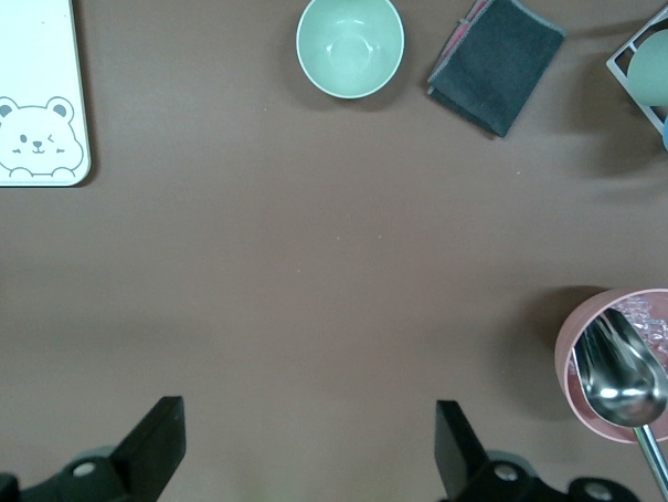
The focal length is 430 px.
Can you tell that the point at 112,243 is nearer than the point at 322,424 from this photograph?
Yes

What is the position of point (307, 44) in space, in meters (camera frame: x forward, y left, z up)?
(0.502, 0.031, 0.242)

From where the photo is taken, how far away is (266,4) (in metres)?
0.522

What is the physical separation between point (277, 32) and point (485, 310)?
451 millimetres

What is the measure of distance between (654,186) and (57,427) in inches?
35.63

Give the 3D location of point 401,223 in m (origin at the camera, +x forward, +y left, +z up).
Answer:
(0.565, -0.089, 0.036)

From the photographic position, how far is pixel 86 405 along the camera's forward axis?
0.630 m

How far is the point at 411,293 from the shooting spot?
22.92 inches

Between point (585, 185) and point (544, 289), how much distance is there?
146 millimetres

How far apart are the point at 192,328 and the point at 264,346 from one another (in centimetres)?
10.4

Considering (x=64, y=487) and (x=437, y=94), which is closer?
(x=64, y=487)

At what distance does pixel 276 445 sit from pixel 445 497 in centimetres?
26.7

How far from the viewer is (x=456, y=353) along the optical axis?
0.596 m

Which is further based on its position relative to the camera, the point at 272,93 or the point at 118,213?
the point at 118,213

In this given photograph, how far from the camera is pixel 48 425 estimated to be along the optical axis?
2.095 feet

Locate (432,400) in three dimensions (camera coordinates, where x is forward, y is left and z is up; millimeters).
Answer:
(611, -142, -216)

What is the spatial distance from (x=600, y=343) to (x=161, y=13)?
684mm

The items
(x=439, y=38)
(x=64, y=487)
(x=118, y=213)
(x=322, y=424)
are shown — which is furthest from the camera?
(x=322, y=424)

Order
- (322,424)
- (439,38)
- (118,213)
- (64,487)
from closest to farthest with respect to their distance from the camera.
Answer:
1. (64,487)
2. (439,38)
3. (118,213)
4. (322,424)

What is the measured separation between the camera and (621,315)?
52.3 cm

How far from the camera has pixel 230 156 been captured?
557 mm

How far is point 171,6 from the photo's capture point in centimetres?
52.5

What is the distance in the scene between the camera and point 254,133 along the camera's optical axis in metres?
0.550
